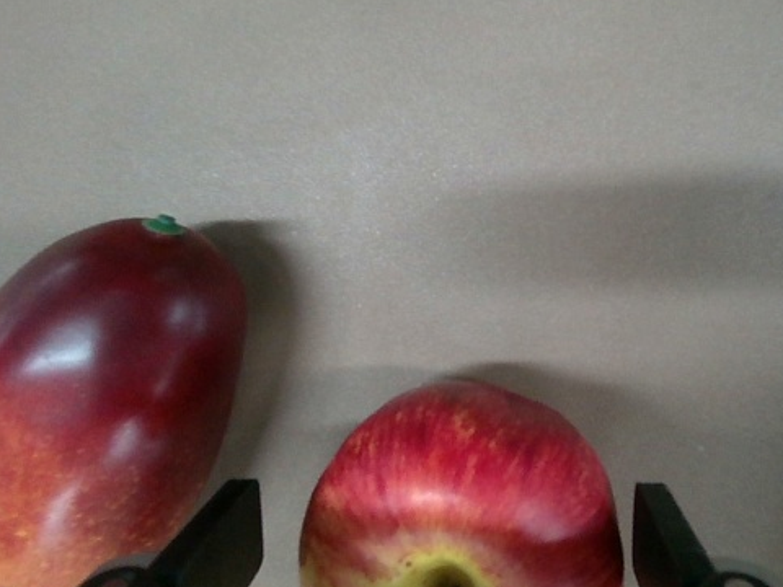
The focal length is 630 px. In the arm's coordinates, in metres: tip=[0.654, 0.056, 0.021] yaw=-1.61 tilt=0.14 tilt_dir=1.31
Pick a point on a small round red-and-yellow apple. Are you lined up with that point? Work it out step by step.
Small round red-and-yellow apple: at (462, 522)
Where the gripper would land: (446, 518)
Error right in the image ≈ 0.011 m
Error up in the image ≈ 0.015 m
Image right, in the arm's axes = (cos(yaw), sin(yaw)) = (cos(-1.61), sin(-1.61)) = (-0.039, -0.999)
Image up, in the arm's axes = (-sin(yaw), cos(yaw)) = (0.999, -0.039)
Move = error right · image right + error up · image up = 0.011 · (-0.039, -0.999) + 0.015 · (0.999, -0.039) = (0.015, -0.012) m
Target = tip + move = (0.654, 0.056) + (0.015, -0.012) = (0.669, 0.044) m
Distance to move = √(0.015² + (-0.012)²) = 0.019 m
Lined up (within 0.02 m)? 0.019 < 0.02, so yes
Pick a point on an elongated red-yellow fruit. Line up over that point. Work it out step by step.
Elongated red-yellow fruit: at (92, 372)
Where the gripper would land: (446, 518)
Error right in the image ≈ -0.076 m
Error up in the image ≈ 0.043 m
Image right, in the arm's axes = (cos(yaw), sin(yaw)) = (cos(-1.61), sin(-1.61)) = (-0.039, -0.999)
Image up, in the arm's axes = (-sin(yaw), cos(yaw)) = (0.999, -0.039)
Move = error right · image right + error up · image up = -0.076 · (-0.039, -0.999) + 0.043 · (0.999, -0.039) = (0.046, 0.074) m
Target = tip + move = (0.654, 0.056) + (0.046, 0.074) = (0.700, 0.130) m
Distance to move = √(0.046² + 0.074²) = 0.087 m
Lined up before moving (within 0.02 m)? 0.087 ≥ 0.02, so no
